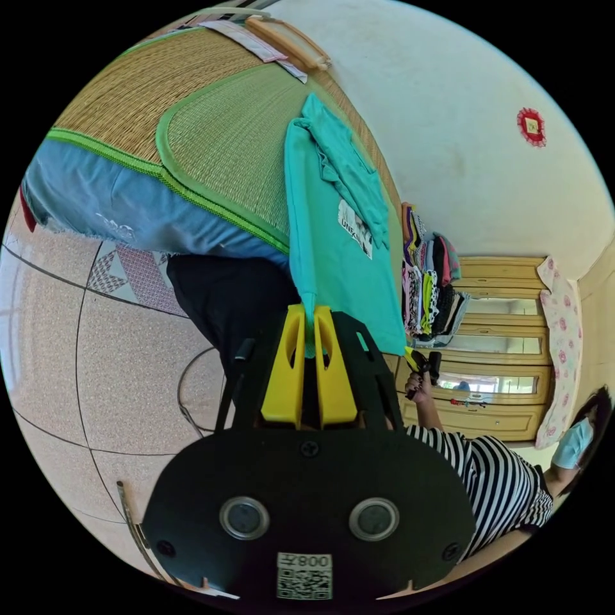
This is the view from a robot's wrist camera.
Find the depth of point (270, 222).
approx. 13.3 in
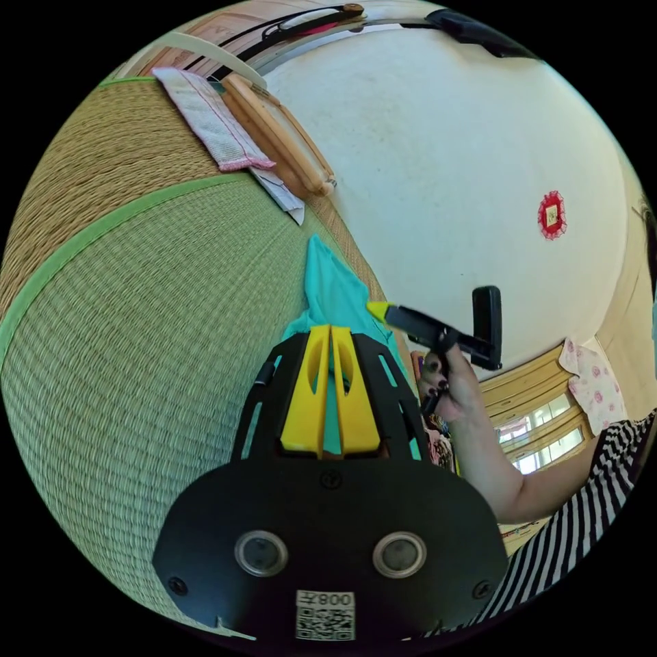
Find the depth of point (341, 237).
approx. 33.2 in
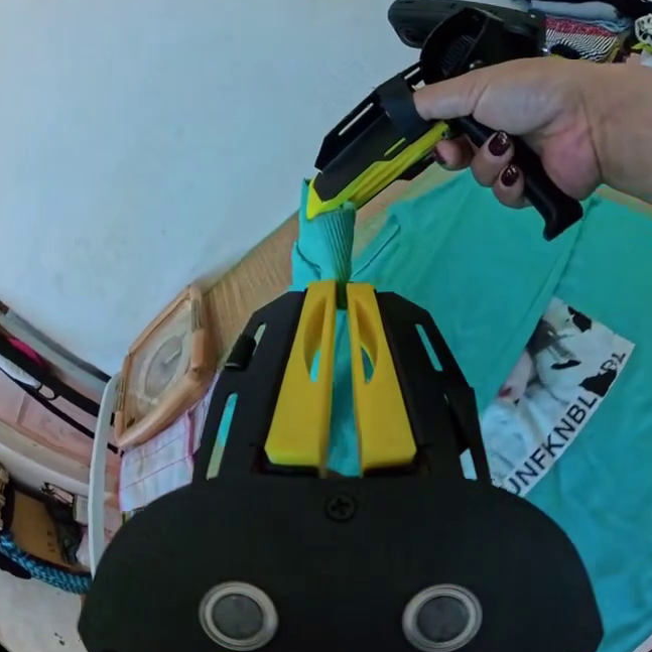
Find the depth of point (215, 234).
approx. 42.2 in
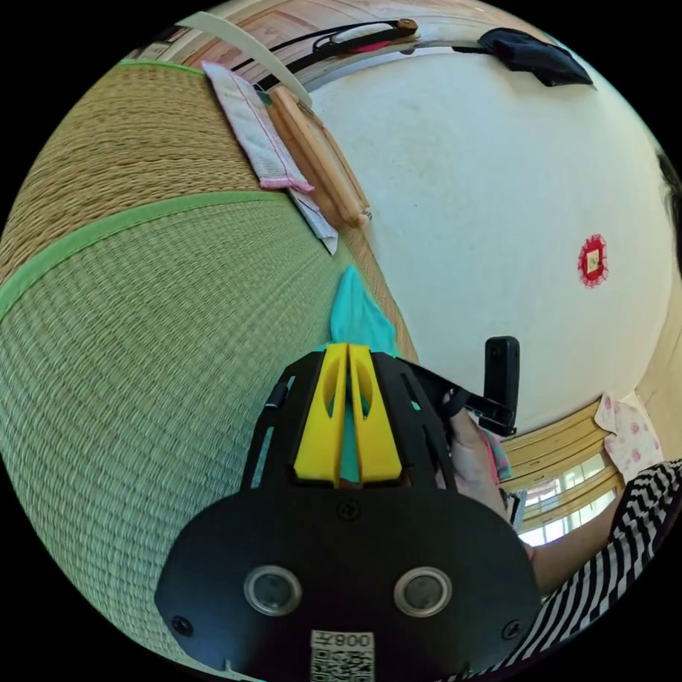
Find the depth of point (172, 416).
approx. 4.5 in
